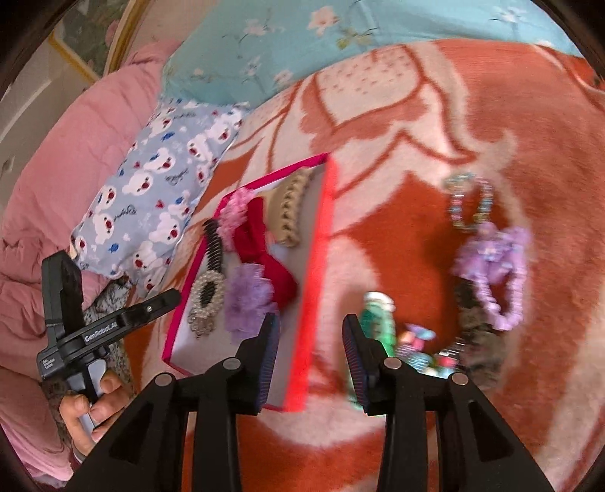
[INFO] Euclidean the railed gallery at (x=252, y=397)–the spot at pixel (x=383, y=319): not visible
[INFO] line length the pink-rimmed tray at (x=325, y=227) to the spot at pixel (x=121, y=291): 70.4 cm
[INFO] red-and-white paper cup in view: no
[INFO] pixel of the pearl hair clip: (x=206, y=299)
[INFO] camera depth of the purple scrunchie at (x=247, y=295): 19.4 cm
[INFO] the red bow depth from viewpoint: 24.2 cm
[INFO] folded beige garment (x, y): not in frame
